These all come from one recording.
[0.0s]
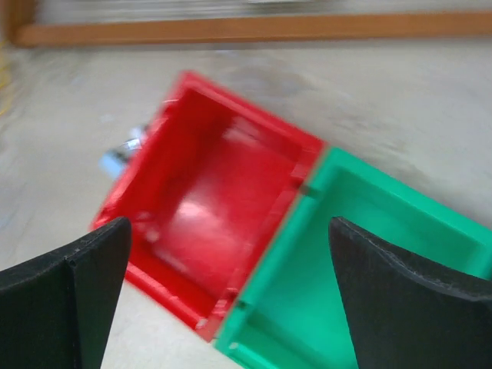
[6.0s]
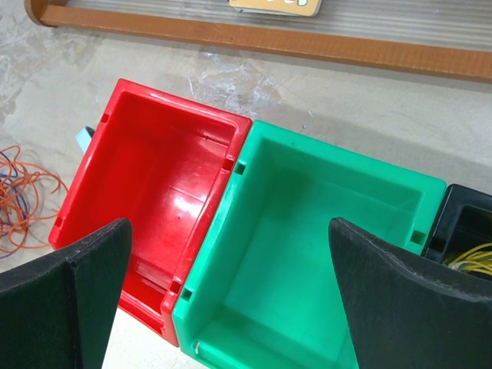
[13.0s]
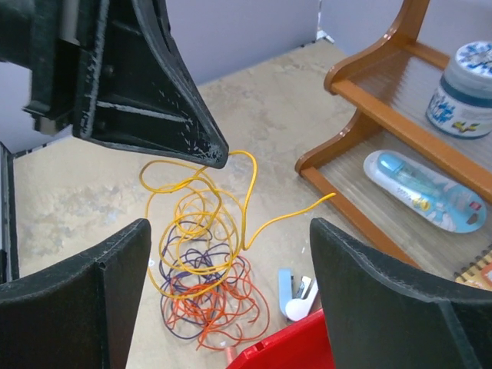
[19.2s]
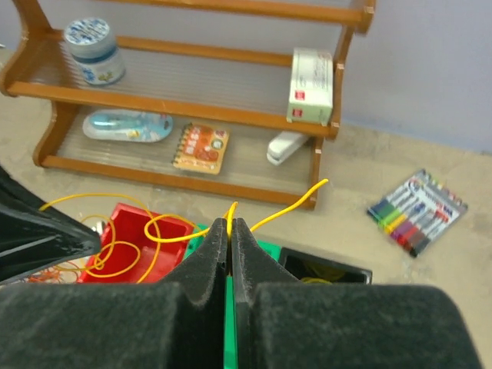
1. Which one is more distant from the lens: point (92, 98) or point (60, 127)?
point (60, 127)
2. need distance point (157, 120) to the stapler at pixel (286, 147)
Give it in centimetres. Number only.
25.3
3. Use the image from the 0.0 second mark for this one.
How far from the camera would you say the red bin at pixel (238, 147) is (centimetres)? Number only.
31.4
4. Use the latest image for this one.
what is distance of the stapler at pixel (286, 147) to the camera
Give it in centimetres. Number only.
55.8
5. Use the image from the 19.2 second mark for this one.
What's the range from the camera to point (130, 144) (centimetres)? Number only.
60.8
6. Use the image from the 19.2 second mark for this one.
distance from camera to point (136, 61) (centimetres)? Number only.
52.1
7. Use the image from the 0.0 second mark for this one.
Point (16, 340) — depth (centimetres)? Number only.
6.8
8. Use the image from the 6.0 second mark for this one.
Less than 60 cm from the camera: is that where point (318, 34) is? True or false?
True.
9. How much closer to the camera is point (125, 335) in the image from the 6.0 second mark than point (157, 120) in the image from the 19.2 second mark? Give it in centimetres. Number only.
32.3
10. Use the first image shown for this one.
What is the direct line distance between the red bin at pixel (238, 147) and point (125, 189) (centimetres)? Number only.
11.4
